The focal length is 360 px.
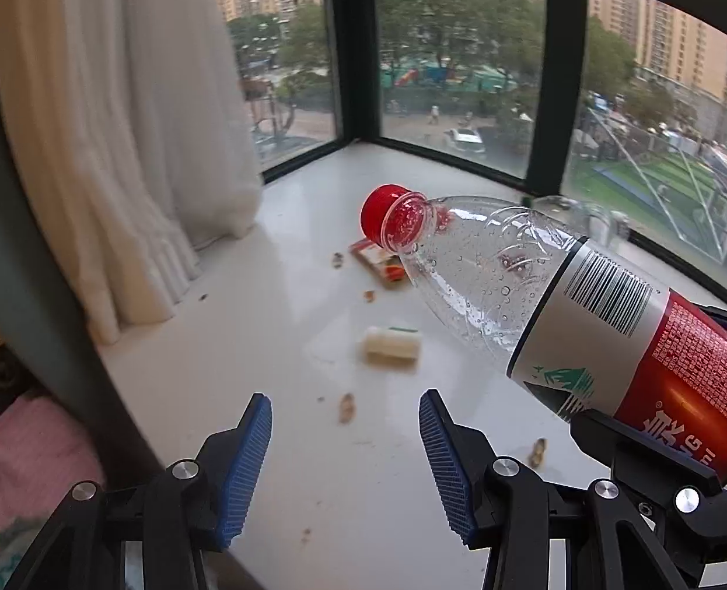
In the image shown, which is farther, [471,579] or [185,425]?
[185,425]

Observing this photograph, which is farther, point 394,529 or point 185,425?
point 185,425

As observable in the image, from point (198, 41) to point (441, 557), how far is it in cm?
63.8

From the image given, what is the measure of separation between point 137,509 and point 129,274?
0.449 metres

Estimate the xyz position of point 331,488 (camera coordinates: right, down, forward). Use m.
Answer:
(-0.029, 0.182, 0.301)

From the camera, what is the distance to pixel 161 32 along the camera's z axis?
1.001 ft

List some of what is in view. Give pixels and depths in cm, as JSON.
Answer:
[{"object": "small white wrapper", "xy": [391, 344], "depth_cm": 39.7}, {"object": "white windowsill", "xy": [289, 340], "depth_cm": 43.4}]

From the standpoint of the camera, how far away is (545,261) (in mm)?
105

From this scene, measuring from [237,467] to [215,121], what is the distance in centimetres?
50.8

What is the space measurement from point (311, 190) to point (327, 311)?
345 millimetres

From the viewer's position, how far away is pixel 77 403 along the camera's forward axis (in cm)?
44.7

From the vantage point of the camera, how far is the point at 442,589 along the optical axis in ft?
0.738

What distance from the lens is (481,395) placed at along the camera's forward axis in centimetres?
37.0

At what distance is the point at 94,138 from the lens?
29.2cm

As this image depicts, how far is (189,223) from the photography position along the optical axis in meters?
0.536

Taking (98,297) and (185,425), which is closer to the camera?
(185,425)

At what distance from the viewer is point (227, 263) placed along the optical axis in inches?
21.70

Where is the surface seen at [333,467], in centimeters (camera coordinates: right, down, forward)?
(-2.8, 16.6, 31.7)
